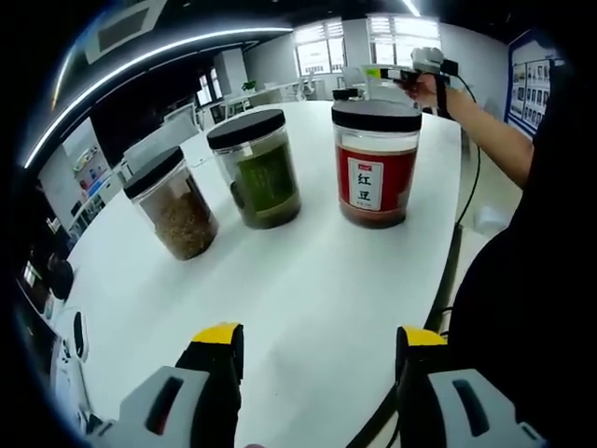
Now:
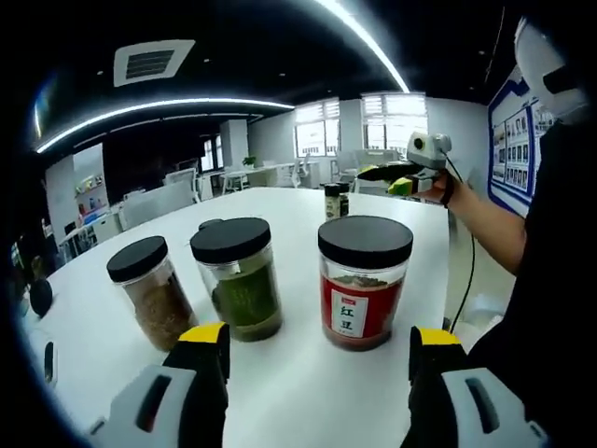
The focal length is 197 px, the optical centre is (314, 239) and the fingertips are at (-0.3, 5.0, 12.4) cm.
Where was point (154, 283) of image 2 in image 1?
[172, 197]
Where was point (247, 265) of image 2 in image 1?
[263, 145]
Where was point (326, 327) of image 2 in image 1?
[344, 202]
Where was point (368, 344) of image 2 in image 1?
[386, 222]
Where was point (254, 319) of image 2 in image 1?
[273, 202]
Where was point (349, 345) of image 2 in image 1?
[367, 222]
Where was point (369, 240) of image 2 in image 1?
[381, 110]
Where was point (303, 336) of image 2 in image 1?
[321, 218]
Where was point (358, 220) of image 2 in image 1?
[369, 101]
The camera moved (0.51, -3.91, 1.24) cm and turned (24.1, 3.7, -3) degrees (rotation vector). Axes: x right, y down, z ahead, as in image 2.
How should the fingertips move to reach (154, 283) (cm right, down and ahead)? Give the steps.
Match in image 1: (172, 197)
Lens distortion: too large to triangulate
Estimated depth ~ 14.3 cm
Right of the camera ~ -15.8 cm
Down from the camera ~ 4.3 cm
From the fingertips = (right, down, depth) - fingertips = (-15.8, 4.3, 14.3) - (-0.3, 5.0, 12.4) = (-15.5, -0.7, 1.9) cm
Between the fingers? no
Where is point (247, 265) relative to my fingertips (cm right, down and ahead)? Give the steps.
Match in image 1: (263, 145)
Lens distortion: too large to triangulate
Estimated depth ~ 16.1 cm
Right of the camera ~ -5.7 cm
Down from the camera ~ 2.2 cm
From the fingertips = (right, down, depth) - fingertips = (-5.7, 2.2, 16.1) - (-0.3, 5.0, 12.4) = (-5.4, -2.8, 3.7) cm
Between the fingers? no
